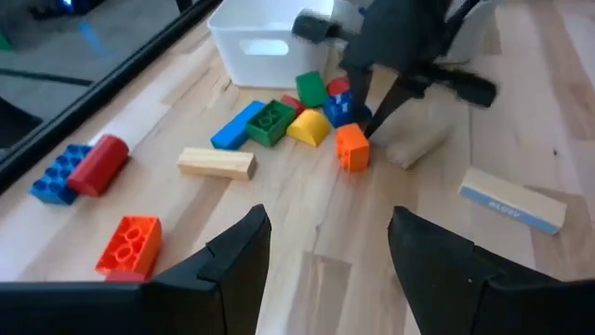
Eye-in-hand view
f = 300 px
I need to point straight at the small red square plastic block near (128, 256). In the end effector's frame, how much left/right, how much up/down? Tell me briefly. Go 5.6 inches to the left and 3.4 inches down.
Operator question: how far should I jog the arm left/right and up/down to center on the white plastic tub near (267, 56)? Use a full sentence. Relative to where the gripper currently aims, the white plastic tub lies 2.0 inches to the left and 2.4 inches up.
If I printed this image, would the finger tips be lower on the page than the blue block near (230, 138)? Yes.
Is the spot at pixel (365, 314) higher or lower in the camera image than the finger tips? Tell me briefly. In the camera image, the spot at pixel (365, 314) appears lower than the finger tips.
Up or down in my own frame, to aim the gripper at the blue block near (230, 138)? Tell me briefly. The gripper should go down.
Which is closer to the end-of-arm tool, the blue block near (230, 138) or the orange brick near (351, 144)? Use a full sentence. The fingertips lie closer to one of the blue block near (230, 138) and the orange brick near (351, 144): the orange brick.
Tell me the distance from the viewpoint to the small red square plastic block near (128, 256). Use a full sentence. Measured from the camera, the small red square plastic block near (128, 256) is 9.1 inches away.
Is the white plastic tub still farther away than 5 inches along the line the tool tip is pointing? yes
